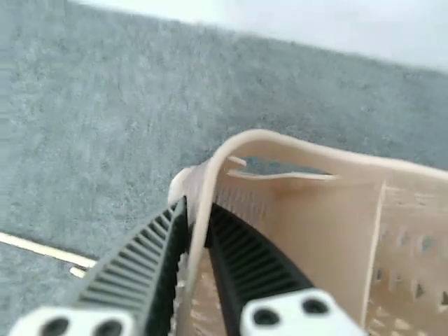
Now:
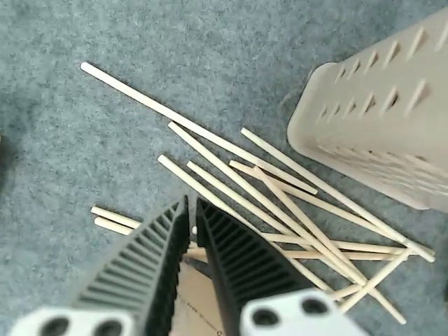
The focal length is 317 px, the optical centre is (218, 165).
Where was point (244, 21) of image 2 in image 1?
[127, 170]
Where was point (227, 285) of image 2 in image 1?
on the gripper
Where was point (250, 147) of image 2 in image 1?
hidden
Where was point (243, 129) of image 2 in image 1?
hidden
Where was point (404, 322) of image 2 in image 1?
out of view
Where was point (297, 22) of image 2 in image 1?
[171, 160]
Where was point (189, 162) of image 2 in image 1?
hidden
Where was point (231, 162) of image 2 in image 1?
hidden
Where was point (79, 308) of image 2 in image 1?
on the gripper
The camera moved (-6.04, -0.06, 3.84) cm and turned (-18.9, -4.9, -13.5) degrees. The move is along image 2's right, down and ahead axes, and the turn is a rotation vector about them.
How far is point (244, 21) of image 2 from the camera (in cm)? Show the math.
Same point in image 1: (127, 170)
Lens distortion: small
With the camera's turn undone = (127, 170) rotated by (18.9, 4.9, 13.5) degrees = (165, 44)
Disparity in x = 165 - 244 = -79 px
Pixels from centre = 165 - 218 = -53 px
Depth = (focal length · move right - pixels from centre · move ahead) / disparity = (317 · (-6.04) - (-53) · 3.84) / (-79) = (-1914.68 - (-203.52)) / (-79) = -1711.16 / (-79) = 21.7 cm
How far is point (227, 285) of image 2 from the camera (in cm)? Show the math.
Same point in image 1: it moves with the camera, so can't triangulate
Estimated depth ≈ 8.6 cm
